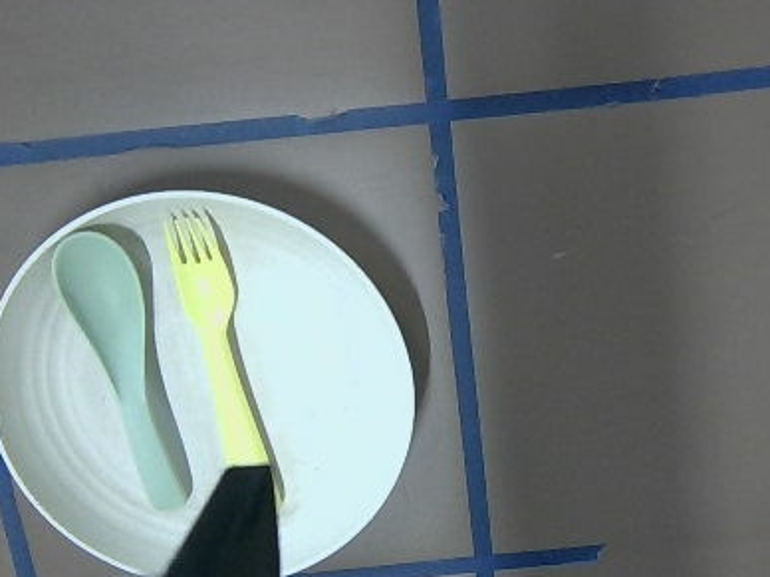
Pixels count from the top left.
Sweeping left in the camera image, does the gripper travel away from or toward the grey-green spoon near (98,282)?
A) toward
B) away from

A) toward

Is the right half of the image free of the fork near (203,278)?
A) yes
B) no

A) yes

When the grey-green spoon near (98,282) is dragged toward the photo's centre, which side of it trails, left or right?
A) right
B) left

B) left

Starting from the centre of the picture, which direction leads toward the fork near (203,278), right or left?
A) right
B) left

B) left

